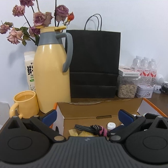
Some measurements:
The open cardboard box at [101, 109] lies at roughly 12.7in from the camera.
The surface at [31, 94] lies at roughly 13.8in from the camera.
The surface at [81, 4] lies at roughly 16.5in from the camera.
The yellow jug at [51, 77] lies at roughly 11.8in from the camera.
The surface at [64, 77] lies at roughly 12.7in from the camera.
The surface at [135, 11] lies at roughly 16.6in from the camera.
